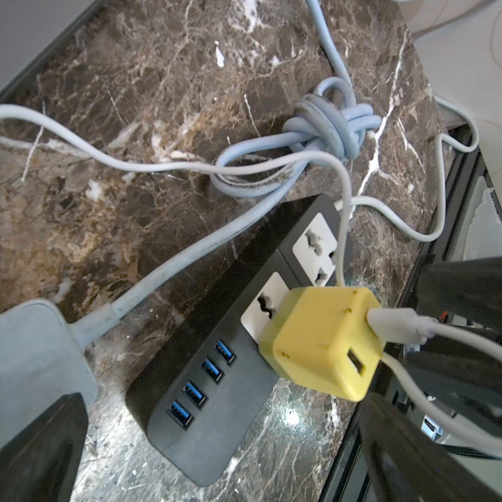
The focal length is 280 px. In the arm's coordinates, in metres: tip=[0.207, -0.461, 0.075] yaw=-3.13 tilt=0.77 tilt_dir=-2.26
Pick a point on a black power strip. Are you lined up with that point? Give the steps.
Black power strip: at (196, 396)
Where the gripper would land if lowered straight down: (181, 381)
Offset right in the image ≈ 0.008 m
Offset up in the image ≈ -0.007 m
Image right, in the arm's axes = (cos(yaw), sin(yaw)) = (cos(-3.13), sin(-3.13)) = (-1.000, -0.012)
Image up, in the arm's axes = (-sin(yaw), cos(yaw)) = (0.012, -1.000)
Move = offset right × image right + offset up × image up = 0.008 × (-1.000, -0.012) + (-0.007) × (0.012, -1.000) = (-0.008, 0.007) m
Target = tip + move = (0.207, -0.461) + (-0.008, 0.007) = (0.199, -0.454) m
Length of the move = √((-0.008)² + 0.007²) = 0.011 m
Lined up (within 0.02 m)? 0.011 < 0.02, so yes
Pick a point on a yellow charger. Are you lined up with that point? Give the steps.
Yellow charger: at (322, 347)
Where the gripper would land if lowered straight down: (181, 381)
Offset right in the image ≈ 0.043 m
Offset up in the image ≈ 0.016 m
Image right, in the arm's axes = (cos(yaw), sin(yaw)) = (cos(-3.13), sin(-3.13)) = (-1.000, -0.012)
Image up, in the arm's axes = (-sin(yaw), cos(yaw)) = (0.012, -1.000)
Move = offset right × image right + offset up × image up = 0.043 × (-1.000, -0.012) + 0.016 × (0.012, -1.000) = (-0.043, -0.017) m
Target = tip + move = (0.207, -0.461) + (-0.043, -0.017) = (0.164, -0.478) m
Length of the move = √((-0.043)² + (-0.017)²) = 0.046 m
Lined up (within 0.02 m)? 0.046 ≥ 0.02, so no
